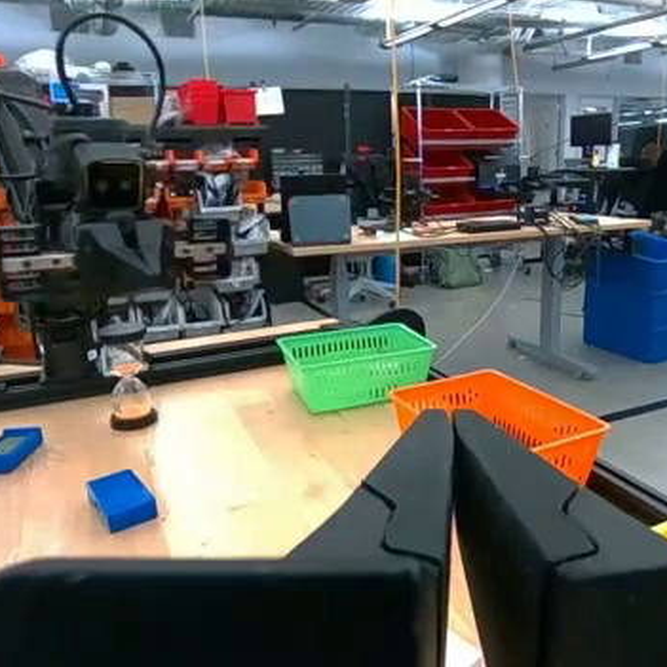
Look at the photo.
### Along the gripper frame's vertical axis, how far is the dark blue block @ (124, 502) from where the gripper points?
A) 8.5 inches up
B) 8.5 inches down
B) 8.5 inches down

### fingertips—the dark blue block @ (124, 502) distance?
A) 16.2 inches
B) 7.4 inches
A) 16.2 inches

